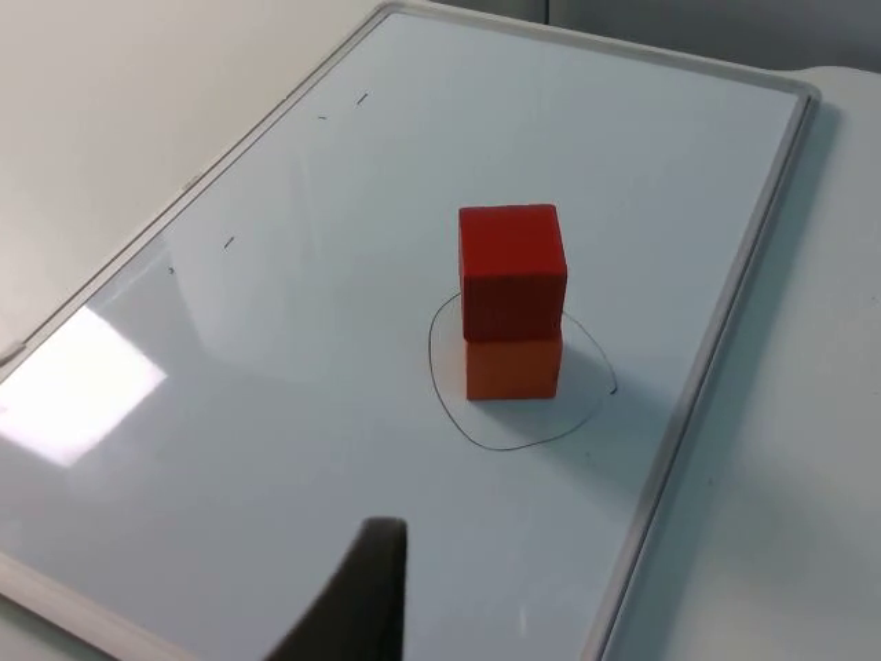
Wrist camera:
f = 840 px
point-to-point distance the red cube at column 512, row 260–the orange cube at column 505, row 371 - 2.8 inches
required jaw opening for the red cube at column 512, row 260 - 2.0 inches
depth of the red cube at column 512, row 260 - 15.8 inches
